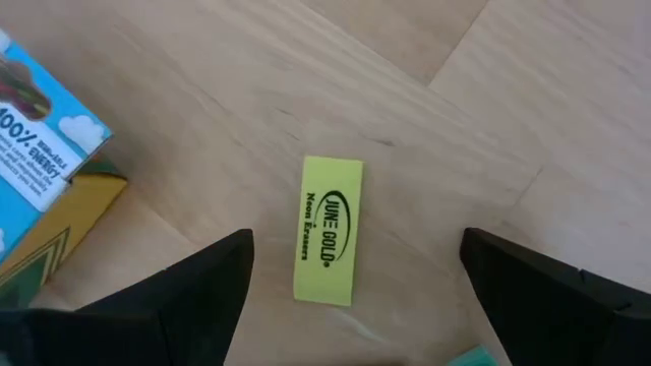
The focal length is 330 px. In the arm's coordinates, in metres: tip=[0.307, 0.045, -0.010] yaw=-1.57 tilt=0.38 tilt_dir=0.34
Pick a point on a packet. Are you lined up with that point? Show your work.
Packet: at (42, 174)
Spot straight below the gripper: (358, 241)
Error right in the image ≈ -0.092 m
Error up in the image ≈ 0.022 m
Image right, in the arm's axes = (cos(yaw), sin(yaw)) = (cos(-1.57), sin(-1.57)) = (0.001, -1.000)
Image up, in the arm's axes = (-sin(yaw), cos(yaw)) = (1.000, 0.001)
Move = error right * image right + error up * image up = -0.092 * (0.001, -1.000) + 0.022 * (1.000, 0.001) = (0.022, 0.092) m
Target = tip + move = (0.307, 0.045) + (0.022, 0.092) = (0.329, 0.137) m
Distance to move = sqrt(0.022^2 + 0.092^2) = 0.095 m
Lined up (within 0.02 m)? 0.095 >= 0.02, so no
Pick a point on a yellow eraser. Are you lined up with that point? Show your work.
Yellow eraser: at (330, 229)
Spot straight below the gripper: (358, 241)
Error right in the image ≈ -0.009 m
Error up in the image ≈ 0.004 m
Image right, in the arm's axes = (cos(yaw), sin(yaw)) = (cos(-1.57), sin(-1.57)) = (0.001, -1.000)
Image up, in the arm's axes = (-sin(yaw), cos(yaw)) = (1.000, 0.001)
Move = error right * image right + error up * image up = -0.009 * (0.001, -1.000) + 0.004 * (1.000, 0.001) = (0.004, 0.009) m
Target = tip + move = (0.307, 0.045) + (0.004, 0.009) = (0.311, 0.054) m
Distance to move = sqrt(0.004^2 + 0.009^2) = 0.010 m
Lined up (within 0.02 m)? 0.010 < 0.02, so yes
